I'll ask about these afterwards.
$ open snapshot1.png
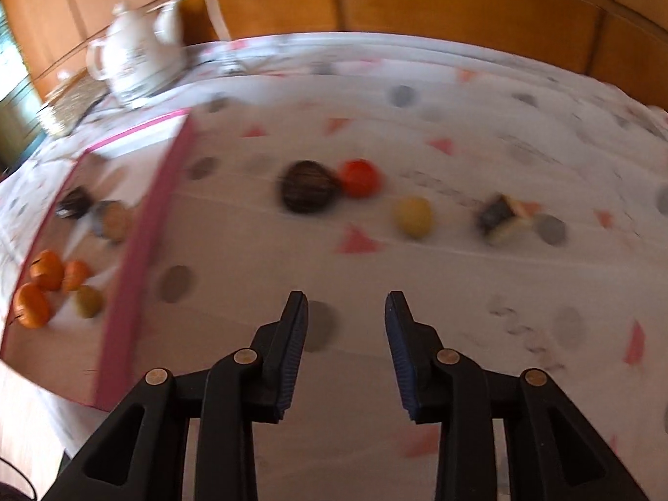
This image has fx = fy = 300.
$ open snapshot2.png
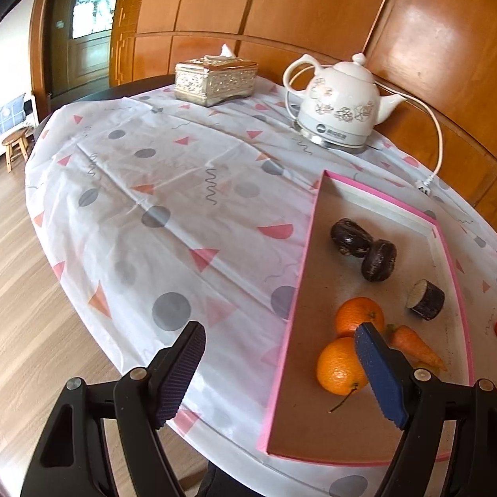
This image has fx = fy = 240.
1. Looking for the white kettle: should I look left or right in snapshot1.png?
left
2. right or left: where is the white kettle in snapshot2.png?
right
